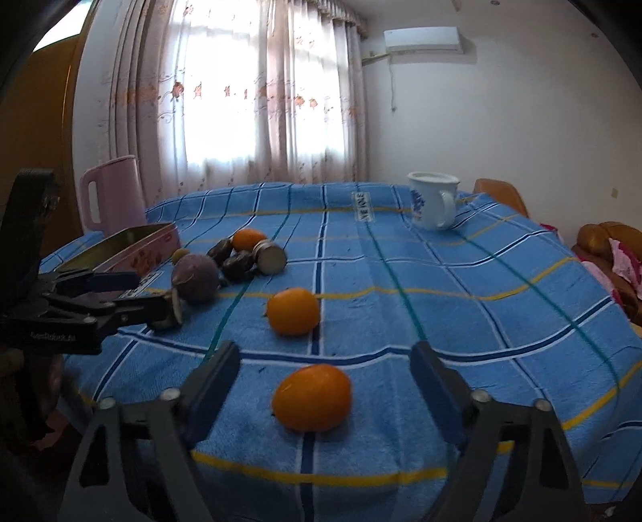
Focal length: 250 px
Question: Report the depth difference of the spot at pixel column 325, row 161 with respect to the spot at pixel column 177, row 372. Answer in cm. Reply in plain English.
Answer: The gap is 187.5cm.

Question: which one closer to camera, the spot at pixel column 249, row 106 or the spot at pixel column 122, row 212? Reply in plain English.
Answer: Closer: the spot at pixel column 122, row 212

Question: What is the distance between the spot at pixel column 433, row 473 and the spot at pixel column 325, row 161, measured point to point, in cm? Reply in plain English.
Answer: About 223.2cm apart.

Question: closer one? the spot at pixel column 440, row 310 / the spot at pixel column 372, row 465
Reply in plain English.
Answer: The spot at pixel column 372, row 465 is in front.

Question: Work out how far the spot at pixel column 433, row 473 is from the camera's viewpoint. Answer in cm. Reply in plain English.
Answer: It's 7.8cm away.

